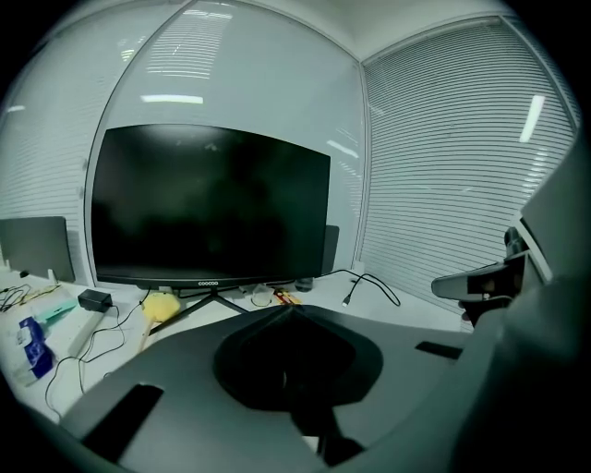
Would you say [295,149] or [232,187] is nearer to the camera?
[232,187]

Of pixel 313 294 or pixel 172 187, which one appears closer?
pixel 172 187

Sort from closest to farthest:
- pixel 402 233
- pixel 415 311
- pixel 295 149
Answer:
pixel 295 149
pixel 415 311
pixel 402 233

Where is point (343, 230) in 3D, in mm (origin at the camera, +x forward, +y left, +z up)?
(731, -270, 36)

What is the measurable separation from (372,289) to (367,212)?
1.485ft

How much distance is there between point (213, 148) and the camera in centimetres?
23.9

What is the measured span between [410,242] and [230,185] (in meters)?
0.756

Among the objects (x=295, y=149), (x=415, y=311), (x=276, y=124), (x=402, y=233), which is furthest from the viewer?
(x=402, y=233)

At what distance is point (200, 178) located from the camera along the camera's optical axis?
239 mm

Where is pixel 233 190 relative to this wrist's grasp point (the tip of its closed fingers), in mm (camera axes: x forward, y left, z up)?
(162, 137, 151)

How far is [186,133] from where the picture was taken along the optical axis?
0.206 meters

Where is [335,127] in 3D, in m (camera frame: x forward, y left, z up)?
(0.588, -0.212, 0.565)

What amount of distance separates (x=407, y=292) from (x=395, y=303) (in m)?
0.211

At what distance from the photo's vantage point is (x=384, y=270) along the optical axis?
66.4cm

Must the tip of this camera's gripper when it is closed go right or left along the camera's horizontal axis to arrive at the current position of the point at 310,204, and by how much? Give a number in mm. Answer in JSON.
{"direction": "right", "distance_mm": 35}

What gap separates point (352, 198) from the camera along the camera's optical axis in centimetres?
72.3

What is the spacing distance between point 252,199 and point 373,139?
0.867m

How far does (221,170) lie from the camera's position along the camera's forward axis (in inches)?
10.02

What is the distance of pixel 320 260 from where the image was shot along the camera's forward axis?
0.396 metres

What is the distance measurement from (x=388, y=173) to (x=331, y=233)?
48.0 centimetres

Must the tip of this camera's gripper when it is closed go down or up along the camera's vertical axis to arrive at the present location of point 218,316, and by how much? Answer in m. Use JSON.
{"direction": "down", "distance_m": 0.148}

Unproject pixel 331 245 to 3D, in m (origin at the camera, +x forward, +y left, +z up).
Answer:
(0.628, -0.169, -0.038)

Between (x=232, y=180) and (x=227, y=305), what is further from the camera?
(x=227, y=305)

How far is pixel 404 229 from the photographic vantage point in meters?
0.579

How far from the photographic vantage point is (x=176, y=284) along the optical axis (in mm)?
238

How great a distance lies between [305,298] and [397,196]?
2.175 ft

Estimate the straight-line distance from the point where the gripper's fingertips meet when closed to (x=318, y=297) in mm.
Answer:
386
